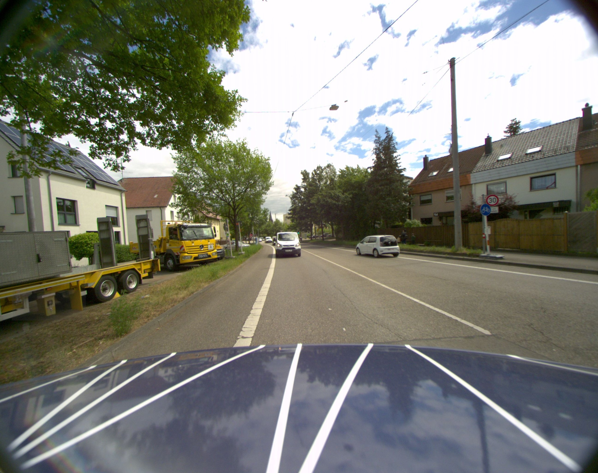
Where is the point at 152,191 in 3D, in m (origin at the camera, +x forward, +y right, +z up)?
(34.75, -24.51, 7.85)

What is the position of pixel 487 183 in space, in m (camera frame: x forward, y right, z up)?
(19.75, 17.60, 5.20)

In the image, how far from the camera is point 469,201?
2097 centimetres

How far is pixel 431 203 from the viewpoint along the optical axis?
27.2 meters

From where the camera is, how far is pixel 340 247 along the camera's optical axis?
26.7 m

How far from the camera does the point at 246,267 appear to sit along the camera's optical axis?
12291mm

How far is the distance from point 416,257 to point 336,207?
607 inches

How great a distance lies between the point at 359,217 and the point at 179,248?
2759 cm

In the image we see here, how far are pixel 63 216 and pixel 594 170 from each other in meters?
41.7

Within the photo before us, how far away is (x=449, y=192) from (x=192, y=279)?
25.4 meters

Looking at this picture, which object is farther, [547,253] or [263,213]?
[263,213]

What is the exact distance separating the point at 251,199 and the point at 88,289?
15052 mm

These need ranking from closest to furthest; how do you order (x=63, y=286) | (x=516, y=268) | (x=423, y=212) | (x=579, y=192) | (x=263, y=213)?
(x=63, y=286)
(x=516, y=268)
(x=579, y=192)
(x=423, y=212)
(x=263, y=213)

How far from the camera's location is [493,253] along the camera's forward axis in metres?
12.3

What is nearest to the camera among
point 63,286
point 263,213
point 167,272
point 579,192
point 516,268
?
point 63,286

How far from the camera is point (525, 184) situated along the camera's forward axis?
58.3 feet

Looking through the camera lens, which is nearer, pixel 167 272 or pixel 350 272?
pixel 350 272

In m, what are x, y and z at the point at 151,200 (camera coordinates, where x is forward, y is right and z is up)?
(33.31, -23.50, 6.03)

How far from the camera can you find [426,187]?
23991 millimetres

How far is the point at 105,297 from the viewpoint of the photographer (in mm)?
6176

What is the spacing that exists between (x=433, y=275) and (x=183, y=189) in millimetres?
16793

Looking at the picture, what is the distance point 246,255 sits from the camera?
1616 cm

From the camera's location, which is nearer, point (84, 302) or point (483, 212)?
point (84, 302)
